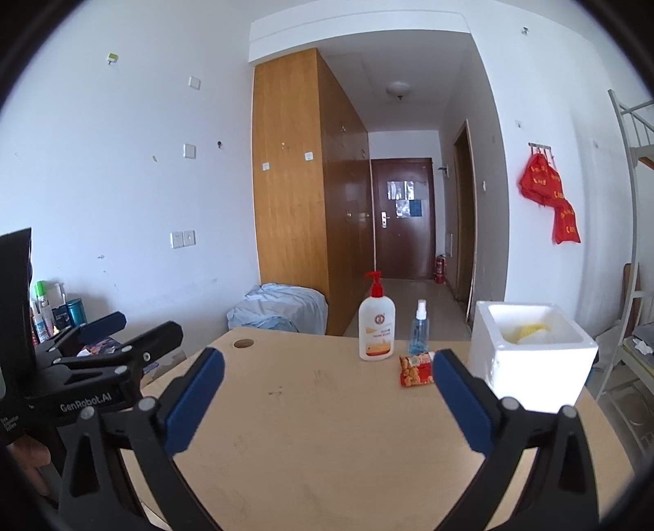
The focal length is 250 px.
When the white foam box at pixel (531, 360) and the small blue spray bottle at pixel (419, 331) are compared by camera distance, the farther is the small blue spray bottle.
When the wooden table at pixel (311, 441) and the white pump bottle at pixel (376, 327) are compared by camera distance, the farther is the white pump bottle.
When the point at (359, 376) and the point at (428, 222) are compared by camera distance, the farther is the point at (428, 222).
When the red snack packet at pixel (416, 370) and the point at (464, 250) are compared by camera distance, the farther is the point at (464, 250).
When the point at (416, 188) and the point at (256, 457) are compared by camera distance, the farther is the point at (416, 188).
When the point at (346, 104) and the point at (413, 204) are compared by camera distance, the farther is the point at (413, 204).
Between the small blue spray bottle at pixel (419, 331) and the wooden table at pixel (311, 441), the distance is 0.328 meters.
